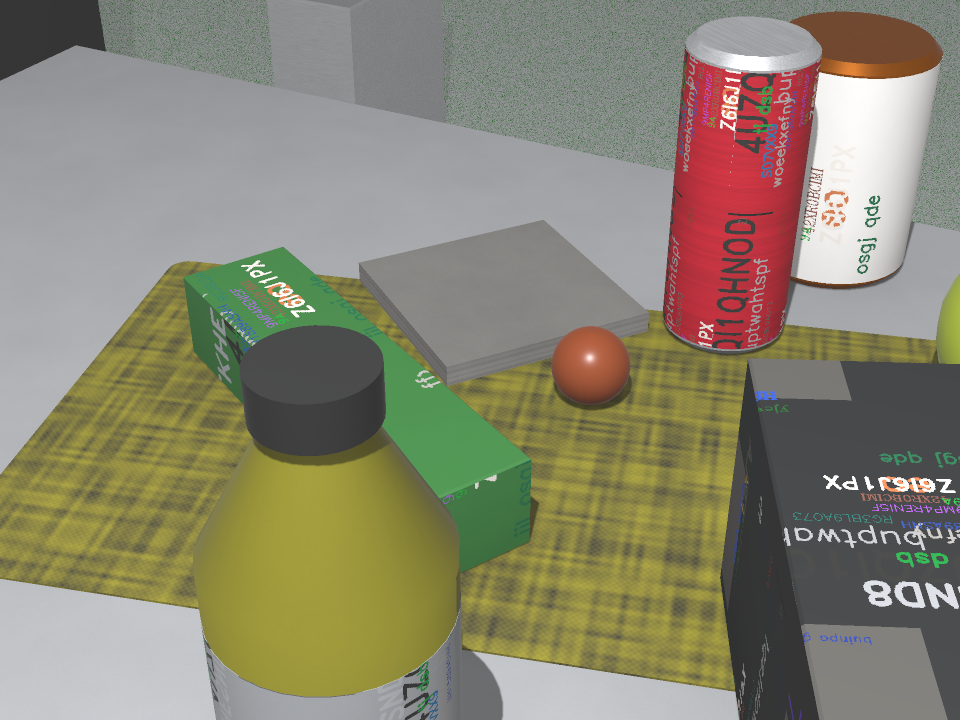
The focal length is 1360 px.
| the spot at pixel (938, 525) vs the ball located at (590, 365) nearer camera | The spot at pixel (938, 525) |
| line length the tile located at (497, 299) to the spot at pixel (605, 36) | 2.617 m |
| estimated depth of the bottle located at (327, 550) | 0.285 m |
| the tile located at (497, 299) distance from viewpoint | 0.608 m |
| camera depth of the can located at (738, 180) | 0.539 m |
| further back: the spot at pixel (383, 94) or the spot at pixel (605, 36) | The spot at pixel (605, 36) |
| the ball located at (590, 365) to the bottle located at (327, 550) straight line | 0.264 m |
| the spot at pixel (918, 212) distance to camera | 2.379 m |
